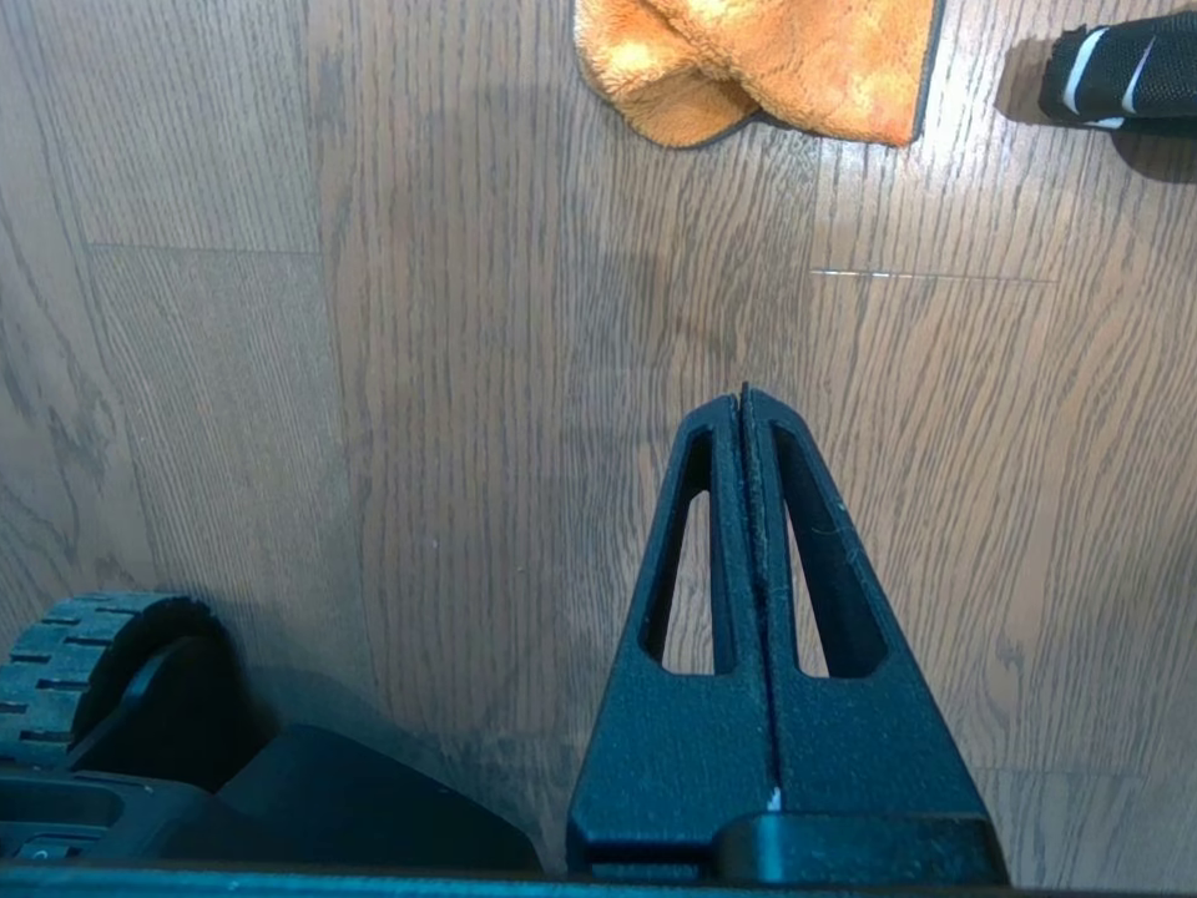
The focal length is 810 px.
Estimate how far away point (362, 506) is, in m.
0.471
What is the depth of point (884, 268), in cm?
41.4
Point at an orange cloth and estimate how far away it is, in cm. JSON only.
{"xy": [691, 60], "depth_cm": 33.0}
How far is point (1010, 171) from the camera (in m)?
0.396
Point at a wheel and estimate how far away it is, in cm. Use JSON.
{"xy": [76, 656], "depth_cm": 39.8}
